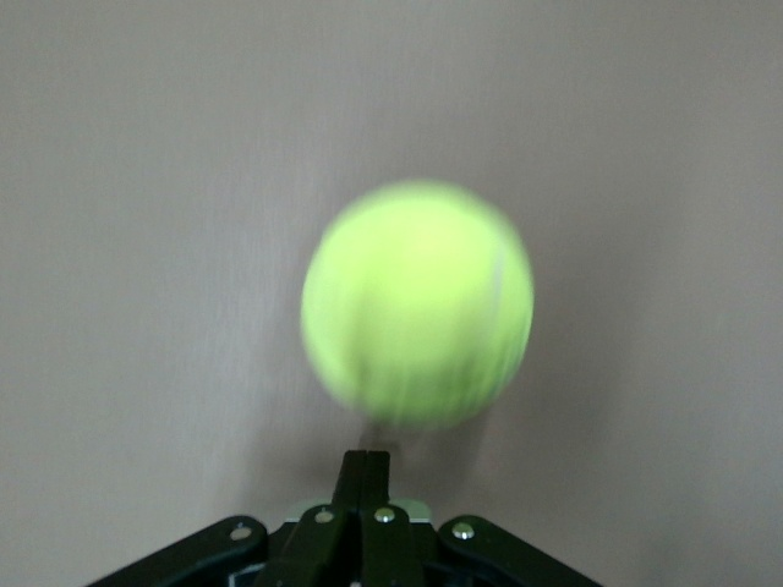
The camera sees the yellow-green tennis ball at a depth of 6 inches.
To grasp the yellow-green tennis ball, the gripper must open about 3 inches.
